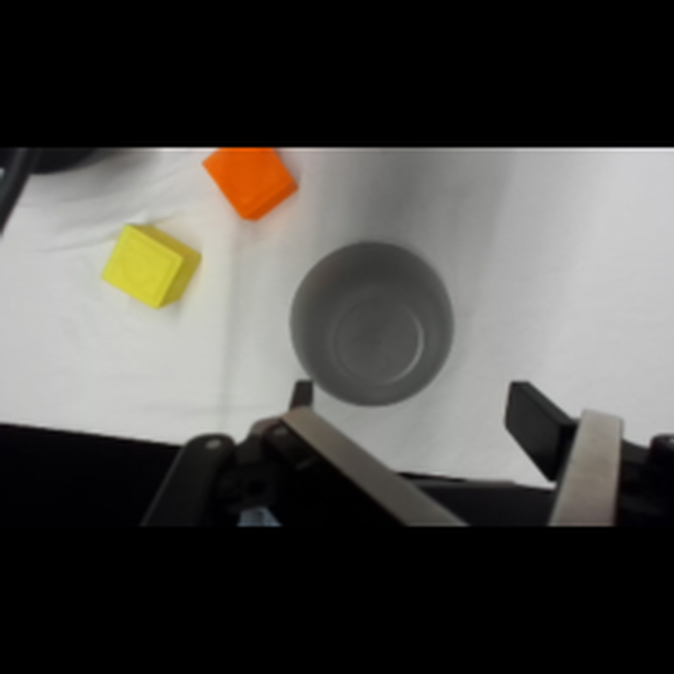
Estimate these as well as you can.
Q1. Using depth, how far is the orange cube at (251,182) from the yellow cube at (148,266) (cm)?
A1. 11.7cm.

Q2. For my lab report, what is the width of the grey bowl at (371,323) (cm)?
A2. 15.9cm.

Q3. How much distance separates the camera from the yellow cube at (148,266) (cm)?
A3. 32.1cm.

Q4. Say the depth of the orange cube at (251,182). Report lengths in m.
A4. 0.304m.

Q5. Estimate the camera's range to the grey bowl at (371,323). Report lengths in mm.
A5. 337mm.

